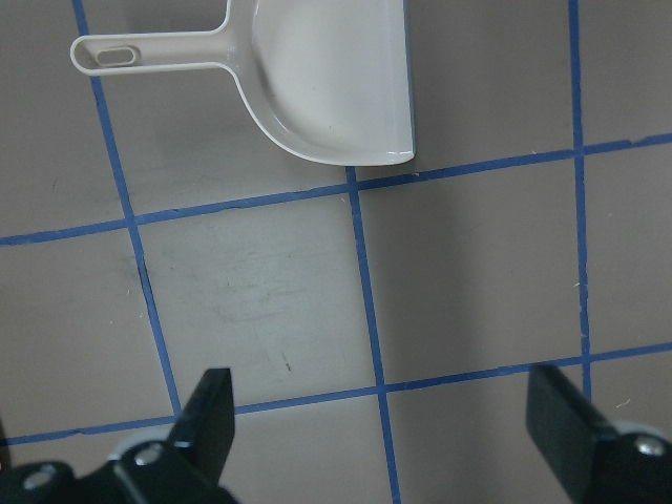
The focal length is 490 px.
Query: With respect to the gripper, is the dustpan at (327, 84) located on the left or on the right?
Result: left
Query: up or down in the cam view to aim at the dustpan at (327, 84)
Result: up
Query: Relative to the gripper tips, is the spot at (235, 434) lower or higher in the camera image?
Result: lower
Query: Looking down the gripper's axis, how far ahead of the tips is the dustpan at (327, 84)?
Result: approximately 361 mm
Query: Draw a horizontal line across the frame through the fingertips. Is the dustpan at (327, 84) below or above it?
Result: above
